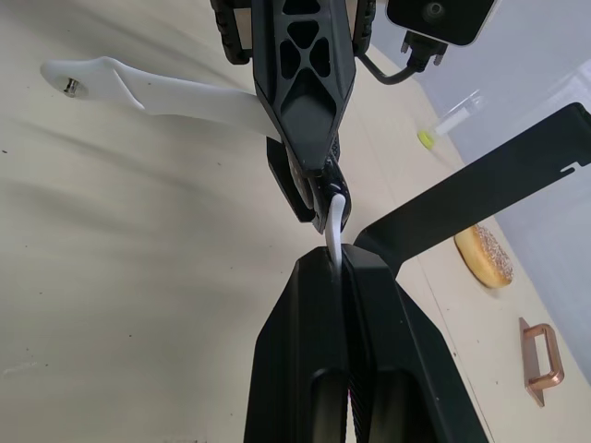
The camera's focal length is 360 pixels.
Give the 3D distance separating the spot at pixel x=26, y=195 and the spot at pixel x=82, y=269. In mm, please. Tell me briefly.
From the spot at pixel x=26, y=195 to the spot at pixel x=82, y=269 it is 39 millimeters.
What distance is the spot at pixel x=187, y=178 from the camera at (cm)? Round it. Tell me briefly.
The spot at pixel x=187, y=178 appears at a camera distance of 21 centimeters.
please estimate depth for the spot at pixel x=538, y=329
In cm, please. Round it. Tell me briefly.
Along the camera's viewing axis, the spot at pixel x=538, y=329 is 45 centimeters out.
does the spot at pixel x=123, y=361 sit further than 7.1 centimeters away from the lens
yes
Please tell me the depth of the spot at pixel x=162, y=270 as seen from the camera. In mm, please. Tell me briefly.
The range from the camera to the spot at pixel x=162, y=270 is 169 millimeters.
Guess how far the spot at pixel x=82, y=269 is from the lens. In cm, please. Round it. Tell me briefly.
Looking through the camera, the spot at pixel x=82, y=269 is about 15 centimeters away.
